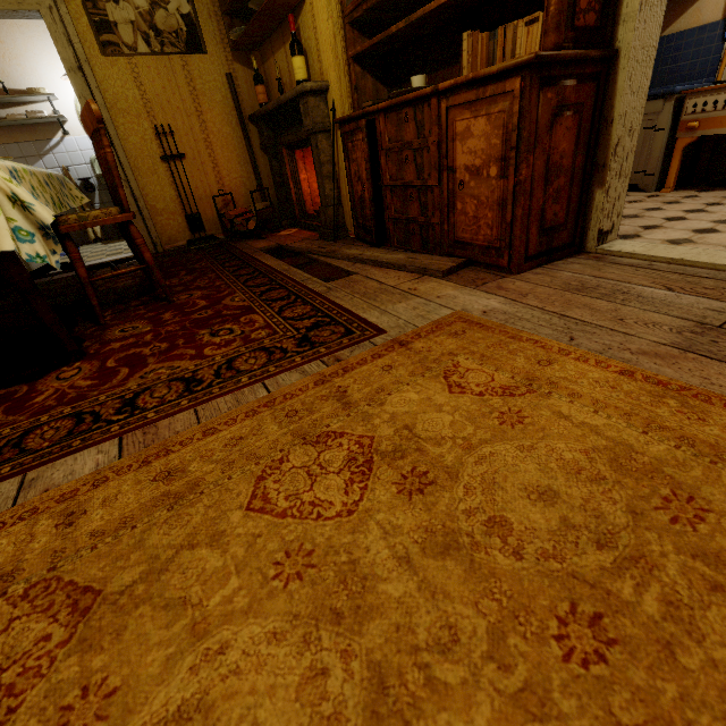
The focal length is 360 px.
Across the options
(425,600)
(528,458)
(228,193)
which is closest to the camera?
(425,600)

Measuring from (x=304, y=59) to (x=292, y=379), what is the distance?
10.1 ft

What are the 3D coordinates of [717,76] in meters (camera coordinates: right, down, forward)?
(3.16, -2.56, 3.24)

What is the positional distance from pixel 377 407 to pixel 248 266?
2.33 metres

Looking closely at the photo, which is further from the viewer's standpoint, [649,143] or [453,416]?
[649,143]

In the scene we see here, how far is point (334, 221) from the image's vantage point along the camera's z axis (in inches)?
132

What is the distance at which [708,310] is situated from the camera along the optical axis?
4.56 ft

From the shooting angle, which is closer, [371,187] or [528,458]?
[528,458]

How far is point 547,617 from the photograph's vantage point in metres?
0.58

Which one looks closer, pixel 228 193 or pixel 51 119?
pixel 228 193

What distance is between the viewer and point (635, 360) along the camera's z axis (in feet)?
3.86

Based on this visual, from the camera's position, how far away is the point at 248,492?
890 mm

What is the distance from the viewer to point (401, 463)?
0.91 m

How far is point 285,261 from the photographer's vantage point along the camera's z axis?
311 centimetres

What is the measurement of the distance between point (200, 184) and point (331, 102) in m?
2.05

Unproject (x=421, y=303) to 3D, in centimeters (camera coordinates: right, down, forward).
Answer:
(29, -30, 183)

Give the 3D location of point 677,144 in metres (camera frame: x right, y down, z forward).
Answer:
(2.77, -1.92, 3.19)

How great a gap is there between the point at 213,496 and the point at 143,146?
4.41 meters

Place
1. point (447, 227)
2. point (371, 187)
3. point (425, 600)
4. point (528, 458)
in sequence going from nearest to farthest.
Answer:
point (425, 600) → point (528, 458) → point (447, 227) → point (371, 187)

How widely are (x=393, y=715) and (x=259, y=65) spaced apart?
5.22 meters

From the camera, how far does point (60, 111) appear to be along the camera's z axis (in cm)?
528

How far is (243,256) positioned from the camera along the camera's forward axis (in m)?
3.34

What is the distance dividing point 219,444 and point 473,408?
0.75 meters
